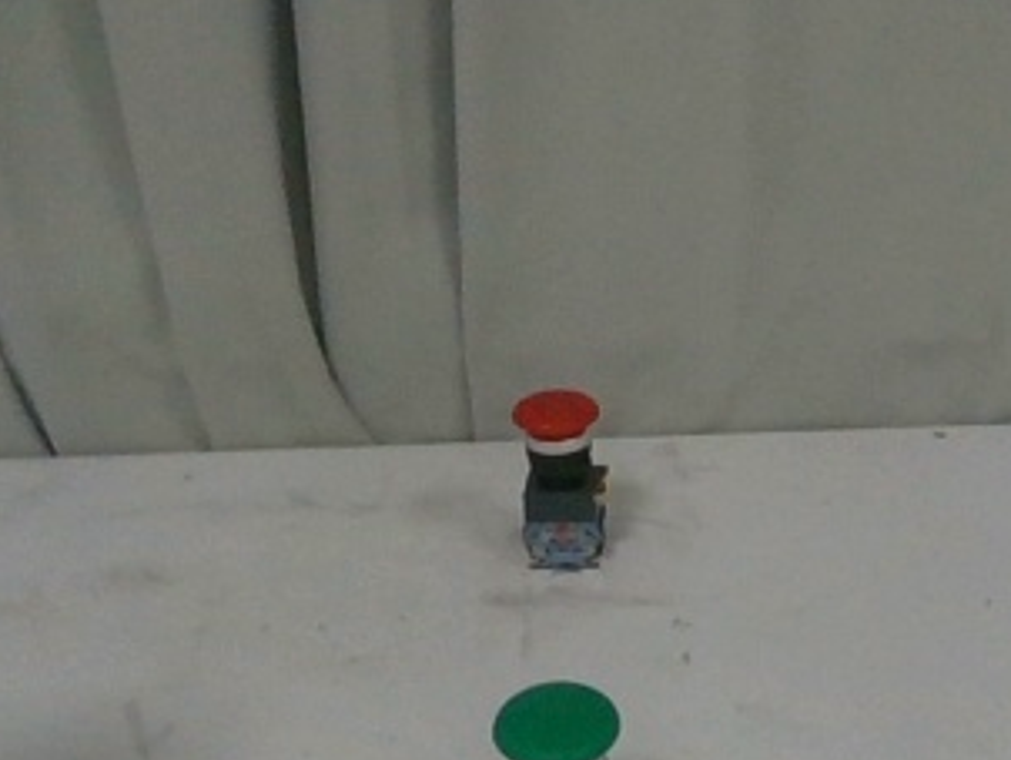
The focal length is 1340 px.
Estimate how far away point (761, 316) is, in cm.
67.3
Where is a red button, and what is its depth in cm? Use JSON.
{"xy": [557, 413], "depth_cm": 58.4}
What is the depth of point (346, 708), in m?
0.53
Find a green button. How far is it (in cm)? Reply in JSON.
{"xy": [557, 724], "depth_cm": 40.2}
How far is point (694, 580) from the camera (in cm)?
60.1
